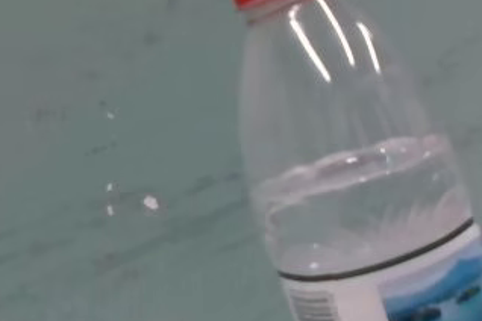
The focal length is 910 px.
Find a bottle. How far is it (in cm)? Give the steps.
Pixel: (361, 205)
Edge pixels: (272, 258), (466, 193)
Apparent span = √((466 - 272)² + (258 - 193)²) = 205 px
Physical span ≈ 6.1 cm
Distance from the camera = focal length · physical span / apparent span = 910 · 6.1 / 205 = 27.1 cm
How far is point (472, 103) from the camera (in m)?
0.65
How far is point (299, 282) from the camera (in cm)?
27.9
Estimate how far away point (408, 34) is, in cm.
62.5
